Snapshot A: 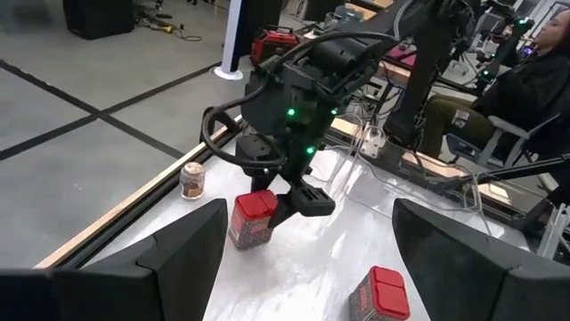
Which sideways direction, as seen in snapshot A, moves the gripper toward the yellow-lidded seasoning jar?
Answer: left
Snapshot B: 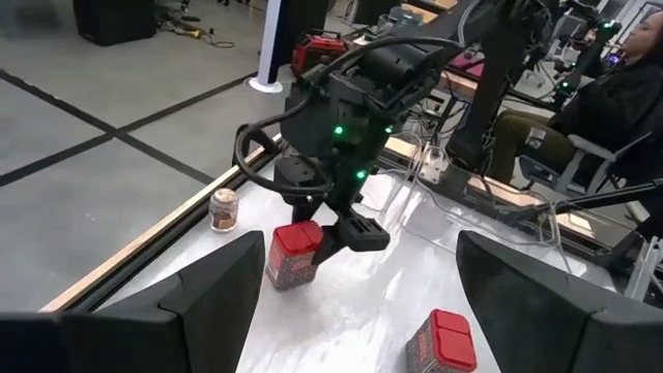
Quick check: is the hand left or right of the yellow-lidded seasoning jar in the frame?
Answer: right
